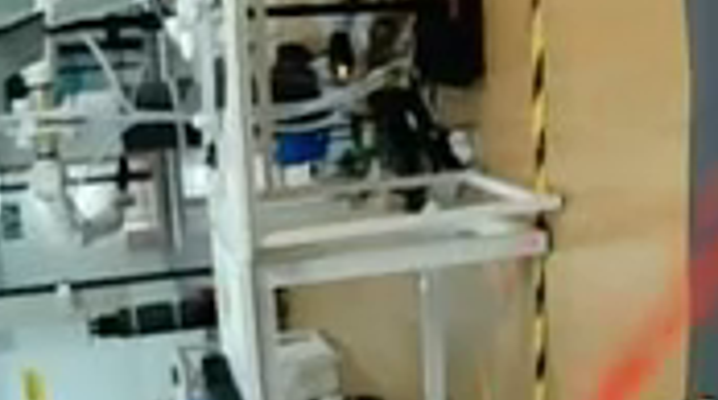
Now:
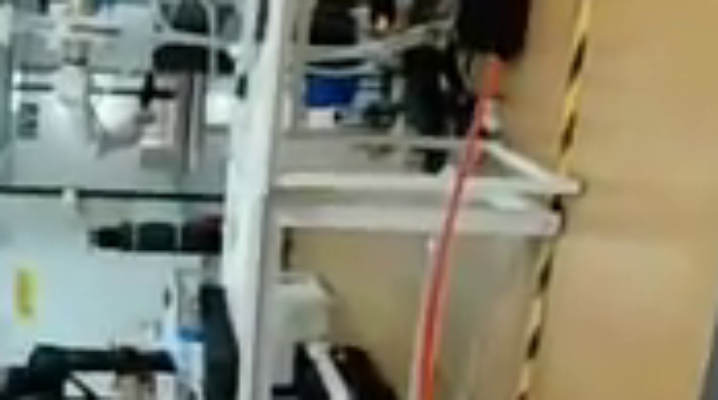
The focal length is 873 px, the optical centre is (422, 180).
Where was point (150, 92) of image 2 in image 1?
[126, 175]
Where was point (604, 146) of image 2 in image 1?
[576, 157]
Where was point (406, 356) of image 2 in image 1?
[419, 396]
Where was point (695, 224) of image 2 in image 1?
[679, 219]
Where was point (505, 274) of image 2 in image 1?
[502, 299]
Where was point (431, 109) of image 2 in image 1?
[403, 148]
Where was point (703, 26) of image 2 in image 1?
[655, 22]
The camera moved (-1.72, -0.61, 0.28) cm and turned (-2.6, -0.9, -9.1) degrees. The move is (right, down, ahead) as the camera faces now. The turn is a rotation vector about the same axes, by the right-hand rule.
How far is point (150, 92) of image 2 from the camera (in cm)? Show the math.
Same point in image 1: (126, 175)
Lens distortion: too large to triangulate
Depth ≈ 337.2 cm
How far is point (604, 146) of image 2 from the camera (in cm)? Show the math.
Same point in image 1: (576, 157)
Lens distortion: small
Corrected for the turn = (576, 157) rotated by (2.6, 0.9, 9.1) degrees = (595, 143)
Parallax in x = 595 - 604 = -9 px, too small to triangulate
Depth ≈ 192.2 cm
